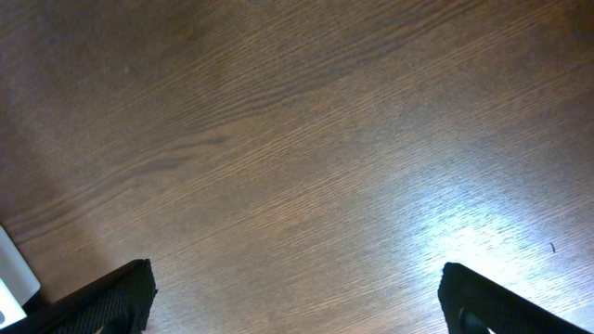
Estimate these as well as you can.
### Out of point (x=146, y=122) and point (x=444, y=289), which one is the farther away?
point (x=146, y=122)

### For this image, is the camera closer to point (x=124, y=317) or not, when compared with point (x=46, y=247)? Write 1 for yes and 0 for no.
1

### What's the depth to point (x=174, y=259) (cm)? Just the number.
30.0

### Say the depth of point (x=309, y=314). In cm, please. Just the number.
30.2

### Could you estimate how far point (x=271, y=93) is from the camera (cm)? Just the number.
26.4

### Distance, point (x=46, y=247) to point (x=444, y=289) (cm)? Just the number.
37.2

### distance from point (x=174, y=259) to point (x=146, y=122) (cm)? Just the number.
13.7

